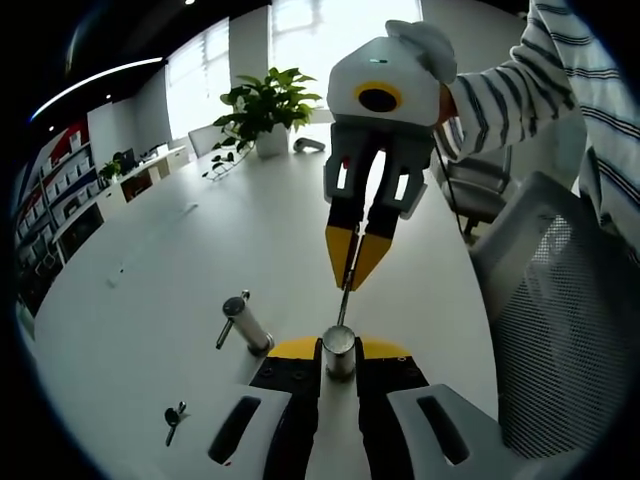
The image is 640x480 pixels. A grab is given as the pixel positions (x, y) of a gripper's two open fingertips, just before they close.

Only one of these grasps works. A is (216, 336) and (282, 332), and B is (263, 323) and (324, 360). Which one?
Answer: A

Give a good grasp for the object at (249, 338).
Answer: [[221, 312], [269, 356]]

